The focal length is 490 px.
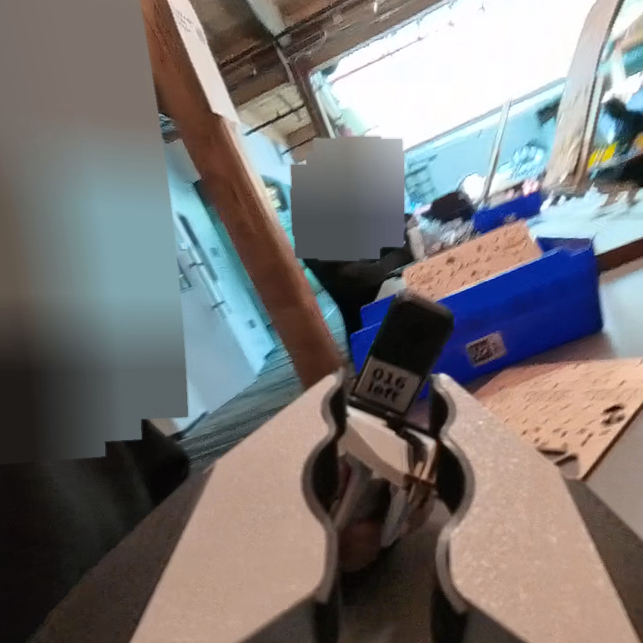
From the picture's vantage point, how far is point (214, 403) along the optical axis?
4.980 m

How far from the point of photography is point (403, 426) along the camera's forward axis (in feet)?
0.957

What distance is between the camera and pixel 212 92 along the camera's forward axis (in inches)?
80.64

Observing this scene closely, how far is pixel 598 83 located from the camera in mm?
1130

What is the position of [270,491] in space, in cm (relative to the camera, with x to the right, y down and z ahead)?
(-0.9, 3.1, 8.6)

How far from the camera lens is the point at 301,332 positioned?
2.084 metres

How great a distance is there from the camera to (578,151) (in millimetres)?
1162

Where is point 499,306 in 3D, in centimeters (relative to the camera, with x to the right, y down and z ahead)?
(19.6, -1.3, 52.3)

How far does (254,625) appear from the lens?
61mm

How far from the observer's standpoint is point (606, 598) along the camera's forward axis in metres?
0.058

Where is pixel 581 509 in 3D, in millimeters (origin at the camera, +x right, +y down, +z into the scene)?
(46, 33, 75)

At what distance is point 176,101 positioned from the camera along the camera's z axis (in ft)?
6.659
